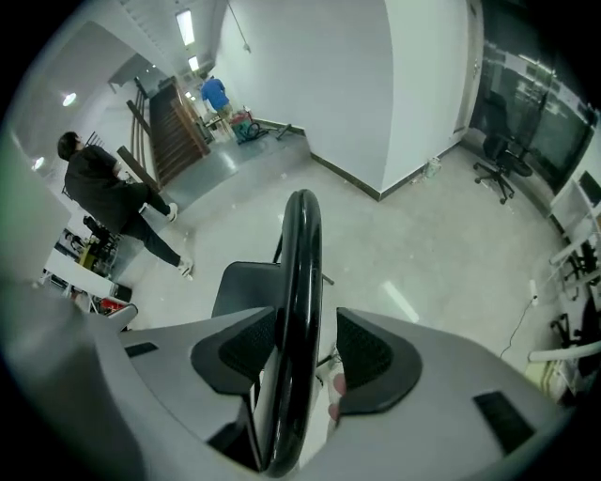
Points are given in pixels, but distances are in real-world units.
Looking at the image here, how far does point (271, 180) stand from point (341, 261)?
3.957 ft

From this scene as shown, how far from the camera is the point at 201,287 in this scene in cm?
104.7

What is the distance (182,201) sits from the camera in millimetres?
1408

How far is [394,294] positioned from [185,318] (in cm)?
160.9

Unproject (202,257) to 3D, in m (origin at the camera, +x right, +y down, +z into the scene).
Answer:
(-0.980, 0.201, 1.213)

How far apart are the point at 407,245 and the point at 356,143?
81.2 cm

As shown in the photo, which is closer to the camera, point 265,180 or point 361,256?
point 361,256

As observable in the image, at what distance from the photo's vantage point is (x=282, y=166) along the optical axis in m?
1.535

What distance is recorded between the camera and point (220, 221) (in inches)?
55.74

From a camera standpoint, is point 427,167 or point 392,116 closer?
point 392,116

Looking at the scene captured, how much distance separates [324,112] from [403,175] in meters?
0.833

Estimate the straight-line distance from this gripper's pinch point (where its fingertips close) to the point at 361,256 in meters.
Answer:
0.881

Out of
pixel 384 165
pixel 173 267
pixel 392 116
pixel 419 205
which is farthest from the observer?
pixel 173 267

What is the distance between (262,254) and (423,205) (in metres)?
1.361

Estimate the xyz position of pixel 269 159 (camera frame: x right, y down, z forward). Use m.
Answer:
(-0.359, -0.842, 1.410)

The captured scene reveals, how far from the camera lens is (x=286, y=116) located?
4.754 ft

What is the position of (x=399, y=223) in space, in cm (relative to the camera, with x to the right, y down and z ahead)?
(71.2, -10.4, 93.7)

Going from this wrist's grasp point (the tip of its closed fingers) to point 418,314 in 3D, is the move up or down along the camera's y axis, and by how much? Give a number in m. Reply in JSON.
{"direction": "down", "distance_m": 0.394}

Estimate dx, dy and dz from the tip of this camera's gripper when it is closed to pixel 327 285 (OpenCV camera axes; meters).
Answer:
(0.157, 0.246, 0.750)

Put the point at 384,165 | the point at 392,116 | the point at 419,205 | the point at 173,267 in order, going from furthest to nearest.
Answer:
1. the point at 173,267
2. the point at 419,205
3. the point at 384,165
4. the point at 392,116

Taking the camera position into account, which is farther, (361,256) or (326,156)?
(326,156)

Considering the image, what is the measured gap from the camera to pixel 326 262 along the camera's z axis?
0.936 metres

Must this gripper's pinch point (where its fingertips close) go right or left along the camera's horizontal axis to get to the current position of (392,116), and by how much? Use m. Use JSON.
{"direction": "right", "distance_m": 0.476}

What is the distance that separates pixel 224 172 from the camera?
1452 mm

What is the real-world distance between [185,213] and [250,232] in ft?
2.779

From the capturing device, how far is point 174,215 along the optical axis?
126.8 cm

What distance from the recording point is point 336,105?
2.614ft
